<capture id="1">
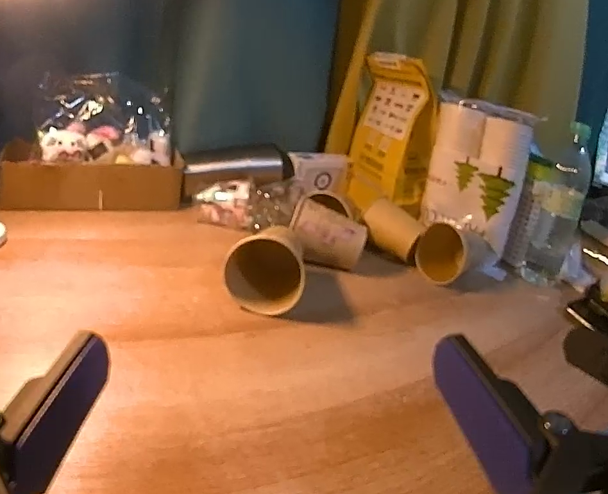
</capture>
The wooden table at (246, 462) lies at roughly 208 mm from the camera.
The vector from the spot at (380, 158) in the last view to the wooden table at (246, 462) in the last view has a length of 497 mm.
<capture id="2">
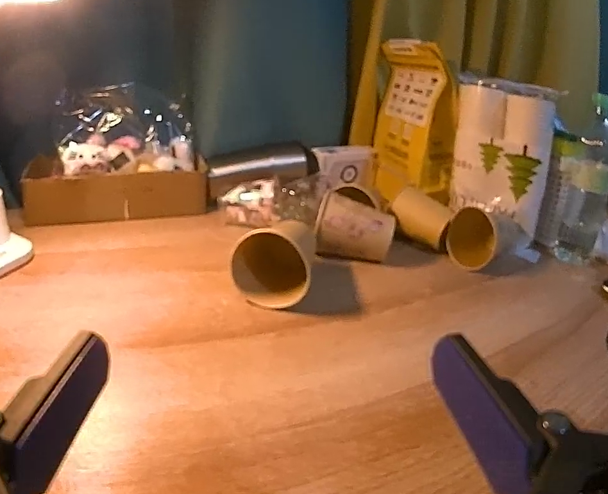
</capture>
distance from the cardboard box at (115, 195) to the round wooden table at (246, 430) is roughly 367 mm
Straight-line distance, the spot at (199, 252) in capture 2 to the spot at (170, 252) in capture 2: 33 mm.
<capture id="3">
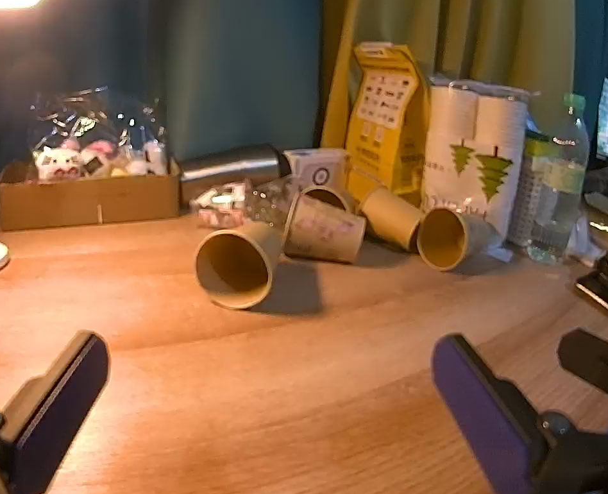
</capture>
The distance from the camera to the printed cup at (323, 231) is 429 mm.
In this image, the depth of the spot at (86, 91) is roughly 472 mm.
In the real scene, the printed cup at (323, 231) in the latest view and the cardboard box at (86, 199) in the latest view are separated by 307 mm, point to point.
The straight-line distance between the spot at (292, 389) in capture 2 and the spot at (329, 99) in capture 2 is 499 mm.
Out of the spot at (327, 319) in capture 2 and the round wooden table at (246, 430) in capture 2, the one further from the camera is the spot at (327, 319) in capture 2.
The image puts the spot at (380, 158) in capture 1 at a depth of 599 mm.
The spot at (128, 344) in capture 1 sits 274 mm from the camera.
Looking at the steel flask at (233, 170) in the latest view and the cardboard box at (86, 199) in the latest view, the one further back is the steel flask.
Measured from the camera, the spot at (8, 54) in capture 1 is 379 mm away.
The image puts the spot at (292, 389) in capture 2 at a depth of 264 mm.
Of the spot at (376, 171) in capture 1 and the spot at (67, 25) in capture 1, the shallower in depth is the spot at (67, 25) in capture 1.
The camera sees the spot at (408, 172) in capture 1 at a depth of 572 mm.
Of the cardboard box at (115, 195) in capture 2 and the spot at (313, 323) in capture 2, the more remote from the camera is the cardboard box at (115, 195) in capture 2.
